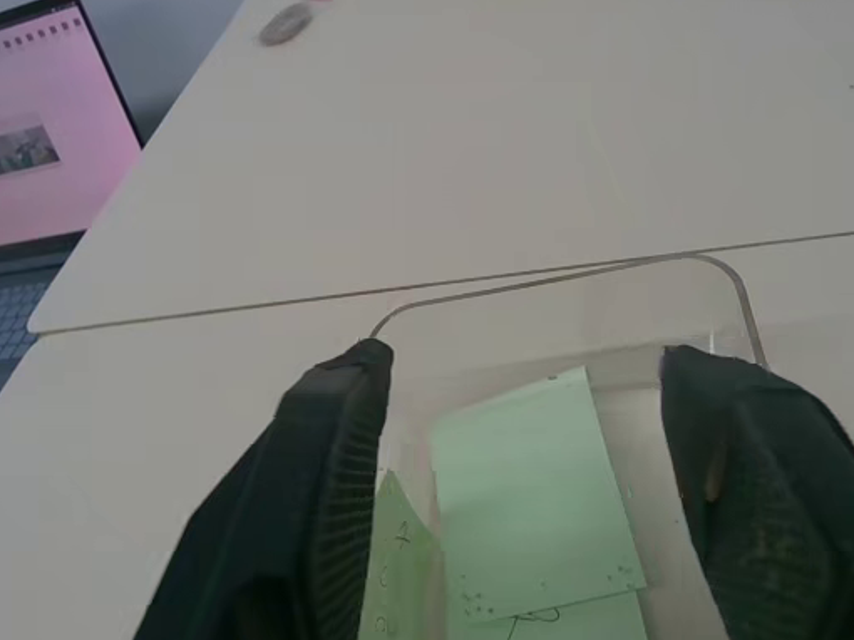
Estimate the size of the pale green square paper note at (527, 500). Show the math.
Physical size ≈ 5.2 cm
Endpoints: (443, 524), (614, 477)
Size in the image = sqrt((614 - 443)^2 + (524 - 477)^2) = 177 px
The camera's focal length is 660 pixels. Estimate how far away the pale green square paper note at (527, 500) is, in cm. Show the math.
Depth = focal length * physical size / size in the image = 660 * 5.2 / 177 = 19.4 cm
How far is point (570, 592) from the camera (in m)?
0.172
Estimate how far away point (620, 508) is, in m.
0.183
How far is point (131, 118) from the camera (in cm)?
63.8
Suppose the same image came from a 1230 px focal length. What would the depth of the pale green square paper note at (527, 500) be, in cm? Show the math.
Depth = focal length * physical size / size in the image = 1230 * 5.2 / 177 = 36.1 cm
